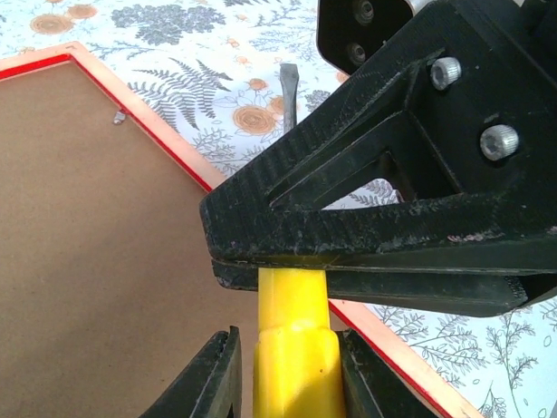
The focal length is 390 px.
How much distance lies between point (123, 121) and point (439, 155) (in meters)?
0.285

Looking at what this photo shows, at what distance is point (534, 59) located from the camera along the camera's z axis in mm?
83

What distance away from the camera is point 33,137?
29.0 centimetres

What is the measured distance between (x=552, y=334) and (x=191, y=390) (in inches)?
12.53

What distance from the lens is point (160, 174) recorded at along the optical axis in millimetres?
293

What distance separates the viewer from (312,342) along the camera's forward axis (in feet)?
0.262

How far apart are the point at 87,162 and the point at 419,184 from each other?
0.834 feet

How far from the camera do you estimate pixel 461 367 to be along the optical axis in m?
0.258

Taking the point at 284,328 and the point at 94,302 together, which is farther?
the point at 94,302

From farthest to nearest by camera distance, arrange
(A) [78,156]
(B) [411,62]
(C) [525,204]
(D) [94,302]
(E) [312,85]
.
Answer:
(E) [312,85] → (A) [78,156] → (D) [94,302] → (B) [411,62] → (C) [525,204]

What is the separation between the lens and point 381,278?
9.4 centimetres

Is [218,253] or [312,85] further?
[312,85]

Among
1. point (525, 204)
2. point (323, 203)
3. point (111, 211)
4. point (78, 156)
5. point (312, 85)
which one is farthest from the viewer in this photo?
point (312, 85)

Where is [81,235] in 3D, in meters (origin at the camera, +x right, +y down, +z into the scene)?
(-0.126, 0.017, 0.249)

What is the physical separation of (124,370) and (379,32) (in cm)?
20.1

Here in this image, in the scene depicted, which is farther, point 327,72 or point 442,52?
point 327,72

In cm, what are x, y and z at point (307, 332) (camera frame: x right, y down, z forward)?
(0.6, 2.5, 8.1)

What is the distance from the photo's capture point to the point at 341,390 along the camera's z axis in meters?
0.079

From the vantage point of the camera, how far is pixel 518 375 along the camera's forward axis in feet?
0.860

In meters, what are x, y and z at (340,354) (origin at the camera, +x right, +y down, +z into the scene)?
(0.013, 0.031, 0.082)

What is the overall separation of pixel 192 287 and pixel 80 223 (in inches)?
3.40

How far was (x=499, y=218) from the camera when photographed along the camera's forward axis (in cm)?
7.1

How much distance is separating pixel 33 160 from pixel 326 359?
0.278 metres
